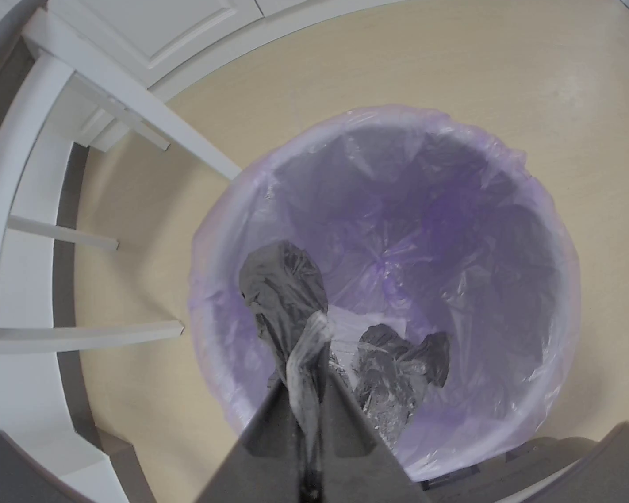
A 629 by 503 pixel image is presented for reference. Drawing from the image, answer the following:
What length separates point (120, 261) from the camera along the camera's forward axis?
0.534 m

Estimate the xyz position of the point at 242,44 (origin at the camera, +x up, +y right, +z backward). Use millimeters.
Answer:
(592, -201, -498)

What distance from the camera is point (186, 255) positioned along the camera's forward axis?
0.464 metres

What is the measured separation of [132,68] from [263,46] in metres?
0.390

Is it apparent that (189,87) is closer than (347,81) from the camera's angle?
No

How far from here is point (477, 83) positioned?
0.343 metres

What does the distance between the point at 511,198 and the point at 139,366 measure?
74.5 centimetres

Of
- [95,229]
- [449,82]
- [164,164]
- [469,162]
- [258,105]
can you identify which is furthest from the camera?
[95,229]

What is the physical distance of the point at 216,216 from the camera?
0.154m

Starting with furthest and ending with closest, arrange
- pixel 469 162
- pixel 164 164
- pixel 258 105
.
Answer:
pixel 164 164, pixel 258 105, pixel 469 162

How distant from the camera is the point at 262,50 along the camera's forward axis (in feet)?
1.684

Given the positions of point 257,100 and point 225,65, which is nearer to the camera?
point 257,100

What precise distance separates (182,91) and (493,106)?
33.55 inches

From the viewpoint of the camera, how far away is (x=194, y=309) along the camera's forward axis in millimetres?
146

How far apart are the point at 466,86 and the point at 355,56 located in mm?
254

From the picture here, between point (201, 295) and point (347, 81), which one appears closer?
point (201, 295)

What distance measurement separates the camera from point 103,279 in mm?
553

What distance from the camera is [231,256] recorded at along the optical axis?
150 mm

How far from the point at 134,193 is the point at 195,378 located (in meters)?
0.551

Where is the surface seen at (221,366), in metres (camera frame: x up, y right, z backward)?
(-0.077, -0.061, -0.136)

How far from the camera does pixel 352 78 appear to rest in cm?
41.9

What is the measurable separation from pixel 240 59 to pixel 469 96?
614 millimetres

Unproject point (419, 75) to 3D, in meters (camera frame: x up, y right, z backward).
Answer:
(0.363, 0.220, -0.380)
